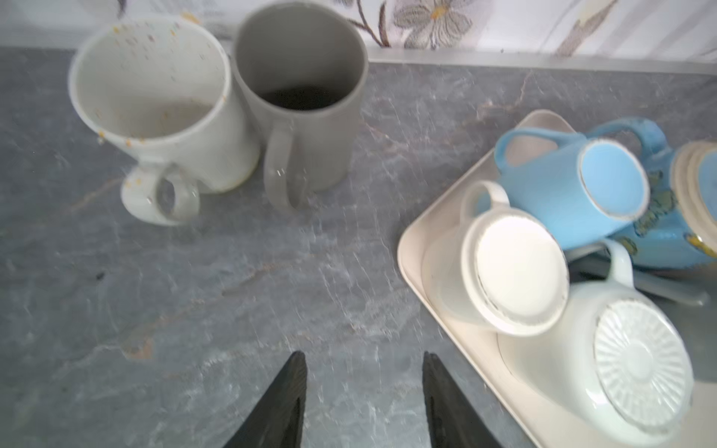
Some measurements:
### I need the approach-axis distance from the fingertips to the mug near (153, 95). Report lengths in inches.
6.2 inches

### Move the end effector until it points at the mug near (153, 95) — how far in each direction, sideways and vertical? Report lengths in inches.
6.6 inches to the left; 3.2 inches up

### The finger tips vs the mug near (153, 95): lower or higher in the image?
lower

